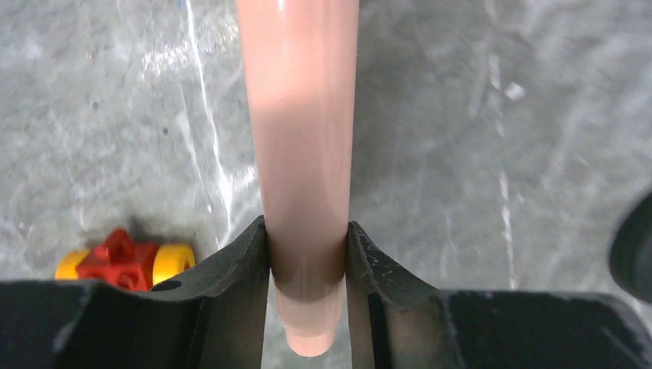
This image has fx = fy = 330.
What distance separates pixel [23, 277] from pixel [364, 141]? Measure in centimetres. 21.1 centimetres.
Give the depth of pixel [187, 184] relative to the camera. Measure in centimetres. 17.1 centimetres.
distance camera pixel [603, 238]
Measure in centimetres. 20.0 centimetres.
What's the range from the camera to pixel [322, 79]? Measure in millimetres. 88 millimetres.
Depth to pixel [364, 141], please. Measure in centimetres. 16.5 centimetres.
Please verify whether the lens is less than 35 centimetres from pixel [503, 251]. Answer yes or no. Yes.
